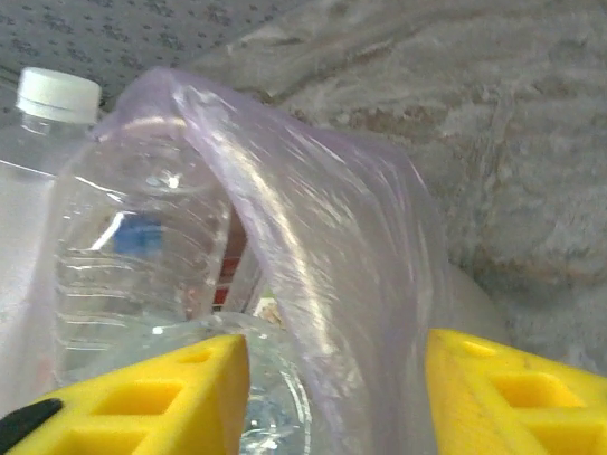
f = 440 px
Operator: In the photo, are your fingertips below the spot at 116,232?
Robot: Yes.
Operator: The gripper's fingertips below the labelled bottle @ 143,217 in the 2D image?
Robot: Yes.
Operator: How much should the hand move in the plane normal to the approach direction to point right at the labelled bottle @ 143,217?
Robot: Left 8.3cm / down 2.0cm.
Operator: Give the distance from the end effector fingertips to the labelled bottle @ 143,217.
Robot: 12.8cm.
